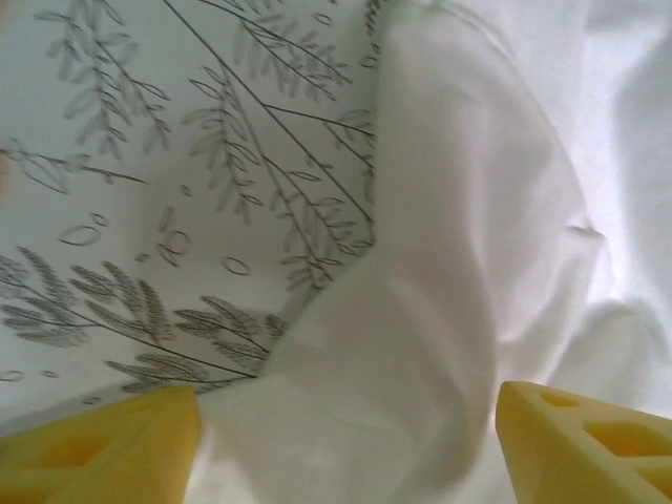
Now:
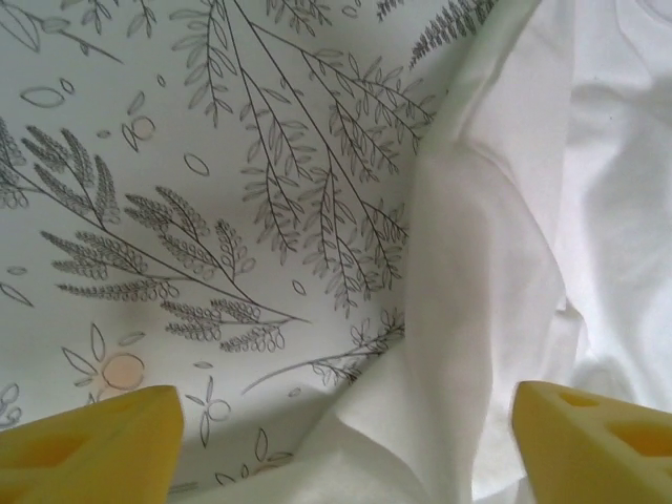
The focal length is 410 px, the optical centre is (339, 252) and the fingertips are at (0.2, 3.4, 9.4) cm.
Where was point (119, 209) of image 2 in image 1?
[171, 326]
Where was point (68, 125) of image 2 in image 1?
[108, 257]
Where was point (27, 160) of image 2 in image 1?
[79, 298]
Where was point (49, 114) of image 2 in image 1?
[89, 250]
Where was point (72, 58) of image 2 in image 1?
[99, 190]
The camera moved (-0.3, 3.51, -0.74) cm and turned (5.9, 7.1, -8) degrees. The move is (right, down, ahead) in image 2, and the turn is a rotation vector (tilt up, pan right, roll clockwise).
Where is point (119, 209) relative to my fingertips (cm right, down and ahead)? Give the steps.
In image 1: (171, 326)
Lens distortion: small
With the camera's turn undone = (171, 326) rotated by (-5.9, -7.1, 8) degrees = (91, 347)
Parallax in y = 347 - 209 = 138 px
Pixels from centre = 347 - 252 = 95 px
Depth = (focal length · move down - pixels from centre · move ahead) / parallax = (410 · 3.51 - 95 · (-0.74)) / 138 = (1439.1 - (-70.3)) / 138 = 1509.4 / 138 = 10.9 cm
Right of the camera = (x - centre x) · depth / focal length = (119 - 339) · 10.9 / 410 = -5.8 cm
Down from the camera = (y - centre y) · depth / focal length = (209 - 252) · 10.9 / 410 = -1.1 cm
Offset = (right, down, depth) - fingertips = (-5.8, -1.1, 10.9) - (0.2, 3.4, 9.4) = (-6.0, -4.5, 1.5) cm
Would closing now pinch that exact spot? no
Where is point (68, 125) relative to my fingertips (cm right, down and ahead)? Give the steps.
In image 1: (108, 257)
Lens distortion: small
With the camera's turn undone = (108, 257) rotated by (-5.9, -7.1, 8) degrees = (34, 263)
Parallax in y = 263 - 125 = 138 px
Pixels from centre = 263 - 252 = 11 px
Depth = (focal length · move down - pixels from centre · move ahead) / parallax = (410 · 3.51 - 11 · (-0.74)) / 138 = (1439.1 - (-8.14)) / 138 = 1447.24 / 138 = 10.5 cm
Right of the camera = (x - centre x) · depth / focal length = (68 - 339) · 10.5 / 410 = -6.9 cm
Down from the camera = (y - centre y) · depth / focal length = (125 - 252) · 10.5 / 410 = -3.3 cm
Offset = (right, down, depth) - fingertips = (-6.9, -3.3, 10.5) - (0.2, 3.4, 9.4) = (-7.1, -6.7, 1.1) cm
Would closing now pinch that exact spot? no
